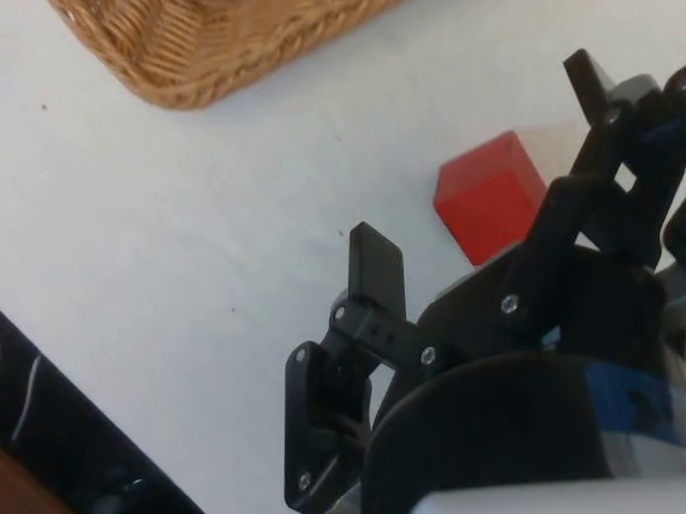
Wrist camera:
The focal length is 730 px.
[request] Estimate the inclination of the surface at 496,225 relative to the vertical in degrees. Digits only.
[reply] 89
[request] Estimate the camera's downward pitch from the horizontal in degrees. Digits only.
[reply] 54
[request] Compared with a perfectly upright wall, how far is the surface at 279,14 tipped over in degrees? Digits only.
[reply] 21
